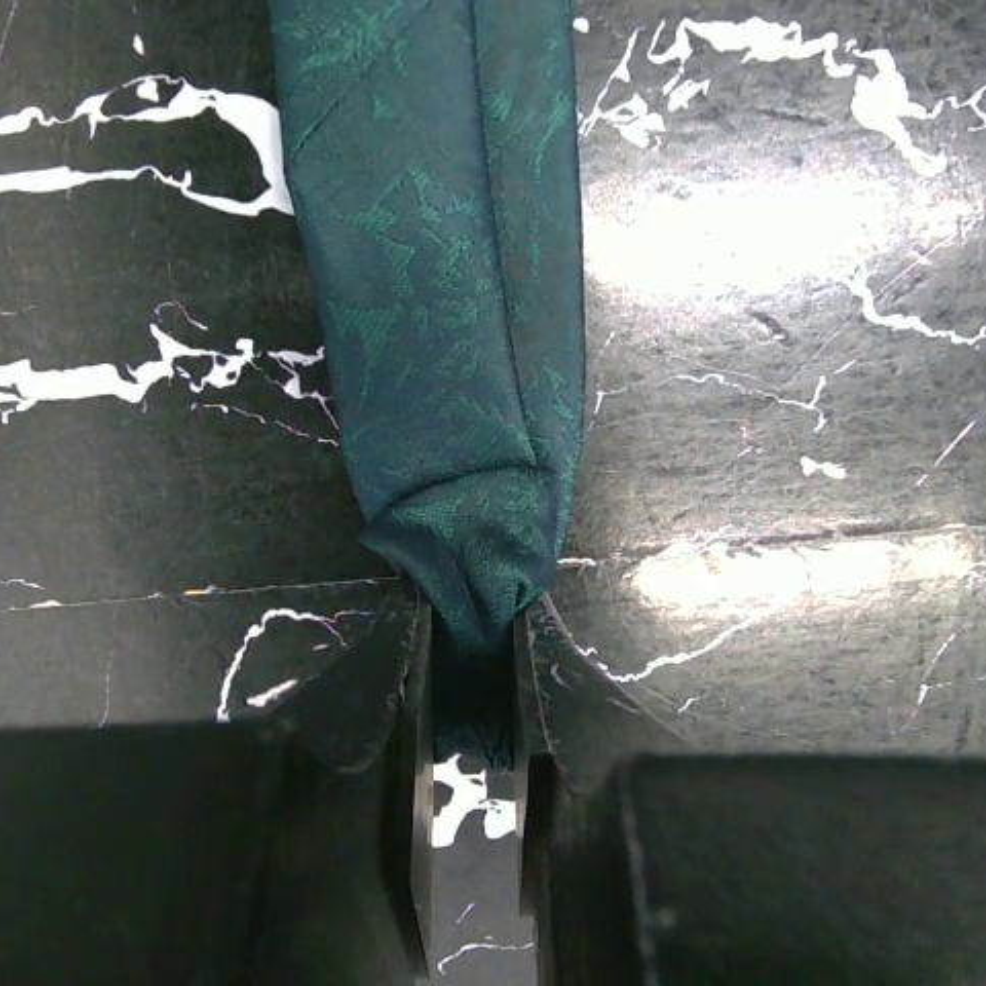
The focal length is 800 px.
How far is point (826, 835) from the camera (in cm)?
3.1
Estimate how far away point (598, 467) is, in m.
0.148
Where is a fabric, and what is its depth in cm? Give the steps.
Location: (430, 114)
Opposite edges: (324, 339), (582, 323)
Span in pixels = √((582 − 324)² + (339 − 323)²) = 258 px
Physical span ≈ 4.4 cm
Distance from the camera = focal length × physical span ÷ span in pixels = 800 × 4.4 ÷ 258 = 13.6 cm
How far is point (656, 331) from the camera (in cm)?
14.2
